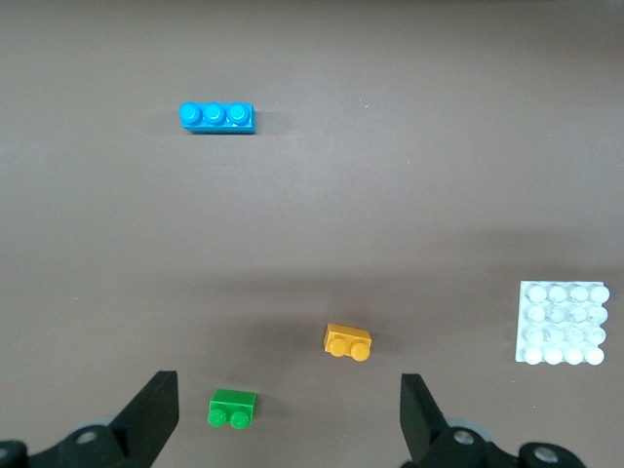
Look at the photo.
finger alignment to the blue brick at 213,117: left 12 cm and up 19 cm
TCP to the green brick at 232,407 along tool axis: 36 cm
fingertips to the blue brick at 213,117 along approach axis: 34 cm
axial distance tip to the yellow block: 36 cm
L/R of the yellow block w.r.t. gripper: right
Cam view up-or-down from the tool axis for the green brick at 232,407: down
